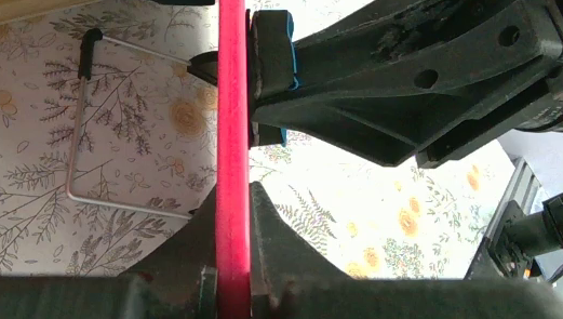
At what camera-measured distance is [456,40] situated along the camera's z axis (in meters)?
0.181

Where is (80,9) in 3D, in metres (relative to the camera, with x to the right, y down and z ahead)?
(-0.175, -0.131, 0.384)

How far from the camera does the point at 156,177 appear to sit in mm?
369

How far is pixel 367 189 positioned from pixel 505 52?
41.2cm

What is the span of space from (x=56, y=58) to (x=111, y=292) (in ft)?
1.202

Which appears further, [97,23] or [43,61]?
[97,23]

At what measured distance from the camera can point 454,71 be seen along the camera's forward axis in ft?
0.587

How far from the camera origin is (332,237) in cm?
48.9

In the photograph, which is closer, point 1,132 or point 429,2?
point 429,2

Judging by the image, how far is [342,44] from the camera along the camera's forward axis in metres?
0.217

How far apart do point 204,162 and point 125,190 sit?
0.278 ft

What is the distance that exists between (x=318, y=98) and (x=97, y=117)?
0.723 feet

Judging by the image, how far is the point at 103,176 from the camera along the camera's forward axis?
13.25 inches

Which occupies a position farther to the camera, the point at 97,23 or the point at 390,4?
the point at 97,23

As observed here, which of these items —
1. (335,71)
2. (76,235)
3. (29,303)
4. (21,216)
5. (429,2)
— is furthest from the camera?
(76,235)

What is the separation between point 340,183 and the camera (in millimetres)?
541

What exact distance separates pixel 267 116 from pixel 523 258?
0.697 metres

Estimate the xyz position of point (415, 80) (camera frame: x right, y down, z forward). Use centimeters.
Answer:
(5.3, -3.2, 18.8)

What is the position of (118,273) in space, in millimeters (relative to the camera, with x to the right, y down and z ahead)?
(-113, 78, 316)

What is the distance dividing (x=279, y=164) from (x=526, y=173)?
2.428ft

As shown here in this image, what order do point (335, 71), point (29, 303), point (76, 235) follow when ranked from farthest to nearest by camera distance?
point (76, 235)
point (335, 71)
point (29, 303)

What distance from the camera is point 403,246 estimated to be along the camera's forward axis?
57.4cm

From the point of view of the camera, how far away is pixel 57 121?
329 millimetres
